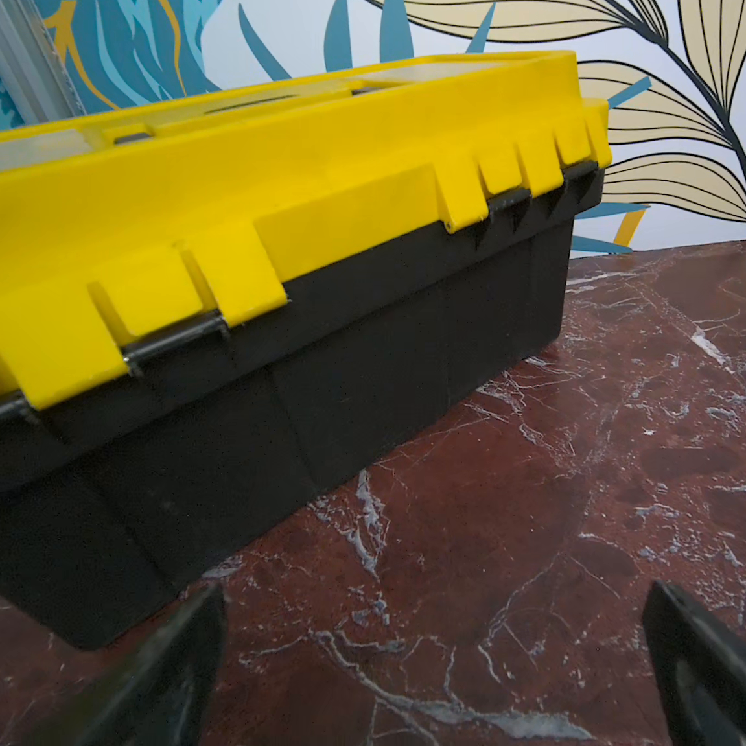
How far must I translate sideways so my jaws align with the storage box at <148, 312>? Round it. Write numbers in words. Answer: left: four inches
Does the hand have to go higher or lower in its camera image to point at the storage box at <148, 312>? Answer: up
